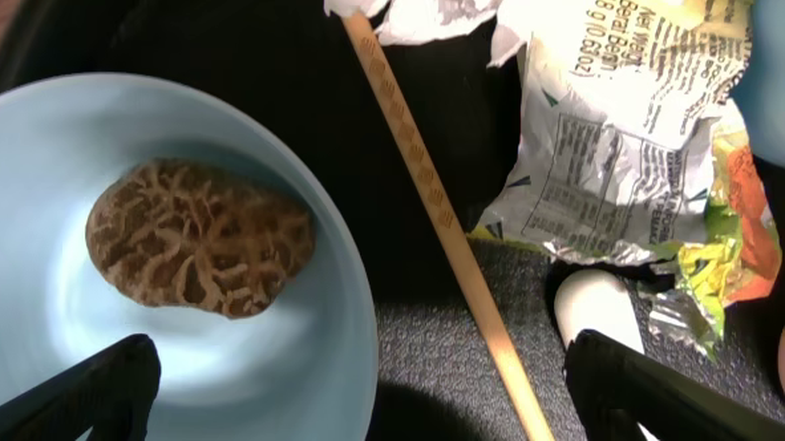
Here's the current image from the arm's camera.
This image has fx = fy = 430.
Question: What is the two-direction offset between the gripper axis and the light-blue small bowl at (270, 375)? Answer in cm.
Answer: 3.0 left, then 4.1 down

